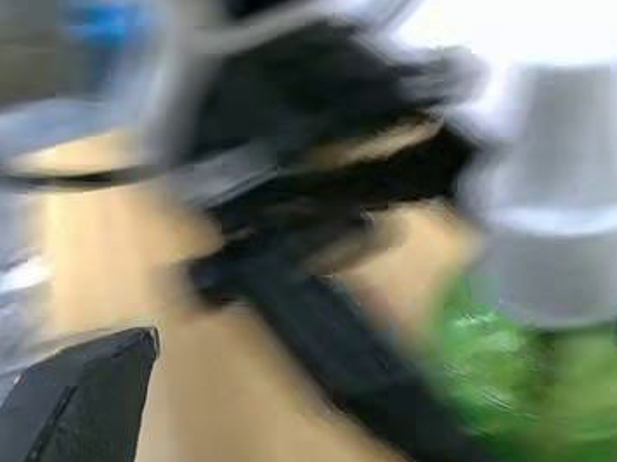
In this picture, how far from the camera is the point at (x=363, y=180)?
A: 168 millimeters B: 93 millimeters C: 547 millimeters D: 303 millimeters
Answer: A
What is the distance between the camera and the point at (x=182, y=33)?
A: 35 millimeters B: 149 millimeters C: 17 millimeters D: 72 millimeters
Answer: B
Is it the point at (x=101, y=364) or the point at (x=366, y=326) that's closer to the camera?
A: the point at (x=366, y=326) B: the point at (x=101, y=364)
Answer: B
